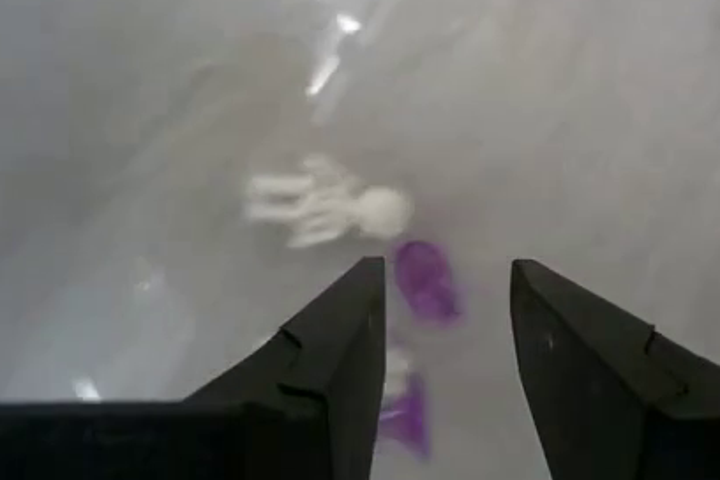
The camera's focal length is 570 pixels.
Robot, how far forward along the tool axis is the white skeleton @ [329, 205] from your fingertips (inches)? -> 0.8 inches
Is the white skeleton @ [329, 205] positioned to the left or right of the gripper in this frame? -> left
